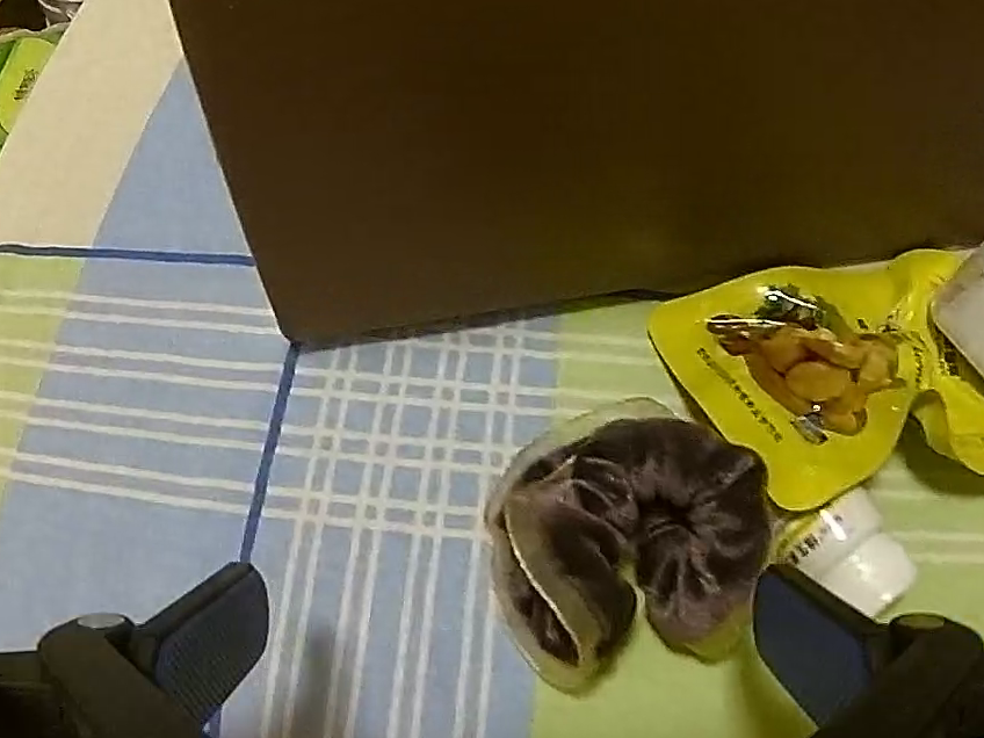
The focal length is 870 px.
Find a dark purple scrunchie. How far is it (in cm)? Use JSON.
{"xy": [635, 541], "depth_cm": 18.4}
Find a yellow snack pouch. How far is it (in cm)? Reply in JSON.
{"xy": [826, 370], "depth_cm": 20.3}
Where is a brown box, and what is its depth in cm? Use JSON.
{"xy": [710, 115], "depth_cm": 17.9}
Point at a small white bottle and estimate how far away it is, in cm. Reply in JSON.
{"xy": [860, 558], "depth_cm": 18.0}
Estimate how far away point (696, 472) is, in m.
0.177
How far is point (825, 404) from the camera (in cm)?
19.7
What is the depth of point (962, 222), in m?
0.238
